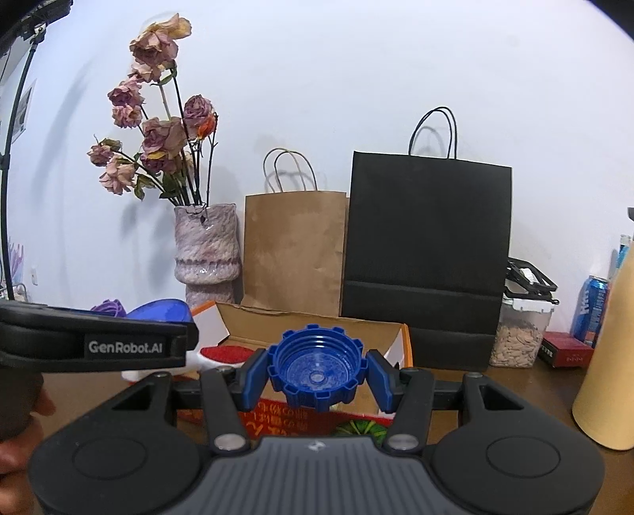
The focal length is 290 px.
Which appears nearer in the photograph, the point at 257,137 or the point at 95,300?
the point at 257,137

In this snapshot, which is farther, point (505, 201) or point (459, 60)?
point (459, 60)

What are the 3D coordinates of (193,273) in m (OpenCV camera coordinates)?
(-0.226, -0.024, 0.502)

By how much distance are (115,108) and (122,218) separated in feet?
1.200

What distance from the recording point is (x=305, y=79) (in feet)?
1.595

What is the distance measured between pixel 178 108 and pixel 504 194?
2.352ft

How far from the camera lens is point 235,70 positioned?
1.683 ft

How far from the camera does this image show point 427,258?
410 mm

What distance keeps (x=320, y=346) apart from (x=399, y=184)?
332 mm

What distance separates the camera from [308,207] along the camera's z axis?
491 millimetres

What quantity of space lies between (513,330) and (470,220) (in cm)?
19.3

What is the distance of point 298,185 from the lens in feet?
1.793

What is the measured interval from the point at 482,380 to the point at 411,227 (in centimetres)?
35.7

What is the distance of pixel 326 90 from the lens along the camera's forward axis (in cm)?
48.3

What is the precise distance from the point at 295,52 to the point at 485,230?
51.2 cm

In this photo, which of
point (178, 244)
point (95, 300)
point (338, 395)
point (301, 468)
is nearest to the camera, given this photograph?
point (301, 468)

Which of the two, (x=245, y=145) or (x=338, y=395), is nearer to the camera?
(x=338, y=395)

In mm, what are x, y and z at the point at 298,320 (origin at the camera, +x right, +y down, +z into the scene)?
(-33, 54, 467)

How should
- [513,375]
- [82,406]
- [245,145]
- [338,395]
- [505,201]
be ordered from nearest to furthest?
[338,395] < [82,406] < [505,201] < [513,375] < [245,145]

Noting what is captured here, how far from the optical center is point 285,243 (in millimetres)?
511

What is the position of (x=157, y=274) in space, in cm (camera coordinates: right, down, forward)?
(-42.7, -3.1, 69.6)

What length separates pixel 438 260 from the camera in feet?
1.330

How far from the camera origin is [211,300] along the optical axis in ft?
1.763
